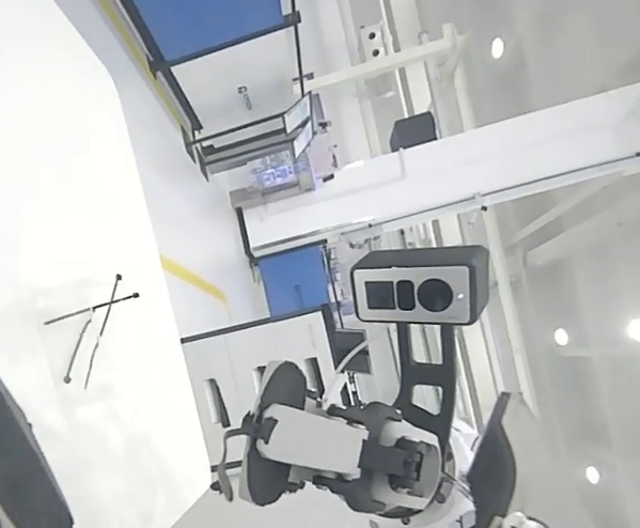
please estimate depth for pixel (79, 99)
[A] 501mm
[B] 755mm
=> [A]
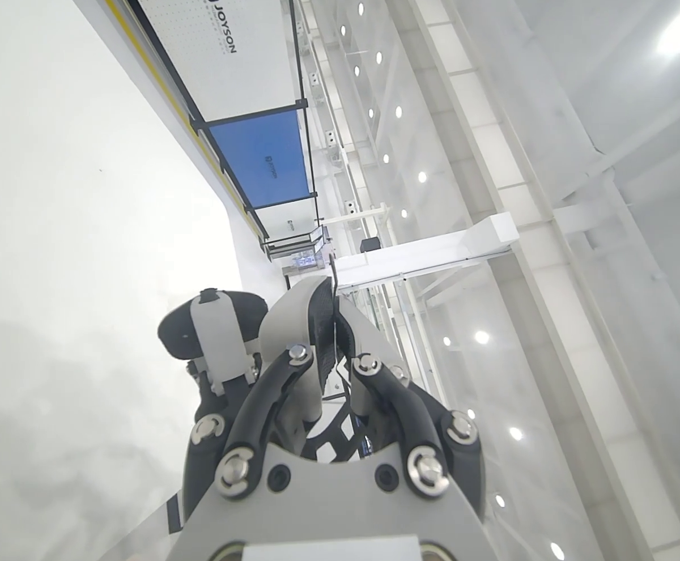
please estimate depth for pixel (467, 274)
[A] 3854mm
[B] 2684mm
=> [A]
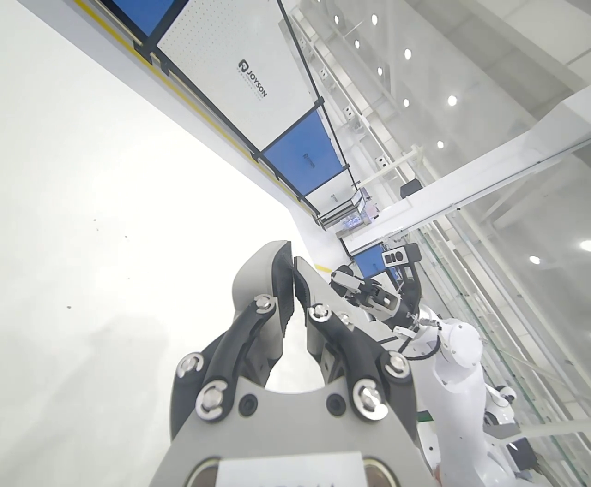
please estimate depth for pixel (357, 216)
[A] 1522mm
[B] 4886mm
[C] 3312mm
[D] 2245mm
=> [C]
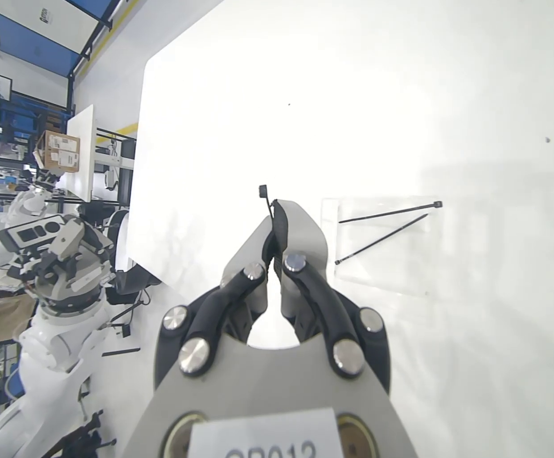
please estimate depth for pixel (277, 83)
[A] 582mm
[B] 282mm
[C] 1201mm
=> [B]
